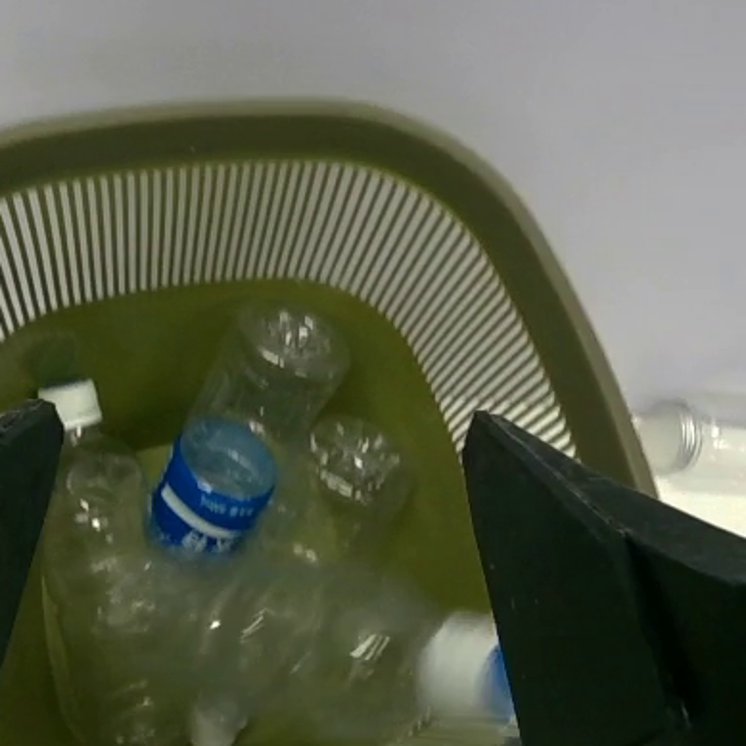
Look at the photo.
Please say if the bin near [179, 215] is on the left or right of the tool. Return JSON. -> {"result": "left"}
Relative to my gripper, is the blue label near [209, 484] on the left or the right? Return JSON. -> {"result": "left"}
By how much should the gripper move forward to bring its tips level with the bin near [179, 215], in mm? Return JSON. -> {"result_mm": 165}
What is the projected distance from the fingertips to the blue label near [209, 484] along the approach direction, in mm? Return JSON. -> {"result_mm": 113}
